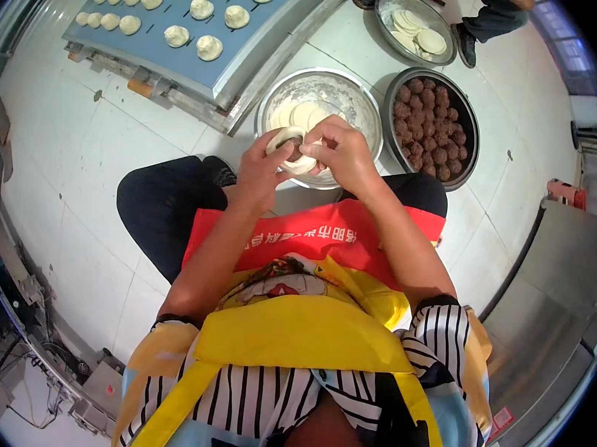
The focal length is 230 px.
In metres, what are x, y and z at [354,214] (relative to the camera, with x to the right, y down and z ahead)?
(0.117, -0.018, 0.471)

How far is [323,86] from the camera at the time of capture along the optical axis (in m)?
0.666

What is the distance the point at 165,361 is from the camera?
18.4 centimetres

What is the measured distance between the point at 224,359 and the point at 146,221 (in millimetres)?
288

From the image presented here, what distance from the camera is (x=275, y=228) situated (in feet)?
1.445

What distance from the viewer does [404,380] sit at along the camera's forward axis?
0.172 meters

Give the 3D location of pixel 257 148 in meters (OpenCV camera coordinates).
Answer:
(-0.058, -0.108, 0.311)

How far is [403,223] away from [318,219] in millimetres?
218

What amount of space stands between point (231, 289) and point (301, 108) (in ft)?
1.888

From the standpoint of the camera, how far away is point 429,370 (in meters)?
0.174

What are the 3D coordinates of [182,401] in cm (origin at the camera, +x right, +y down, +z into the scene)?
(-9.3, 15.3, 13.0)

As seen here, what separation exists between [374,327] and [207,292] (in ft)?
0.731

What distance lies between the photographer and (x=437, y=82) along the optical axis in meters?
0.602

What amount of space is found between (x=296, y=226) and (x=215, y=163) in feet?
1.460

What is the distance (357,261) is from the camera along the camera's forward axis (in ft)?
1.410

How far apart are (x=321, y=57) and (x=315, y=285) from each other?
76.5 centimetres

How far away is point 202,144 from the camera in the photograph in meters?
0.723

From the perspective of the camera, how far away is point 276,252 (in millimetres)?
510
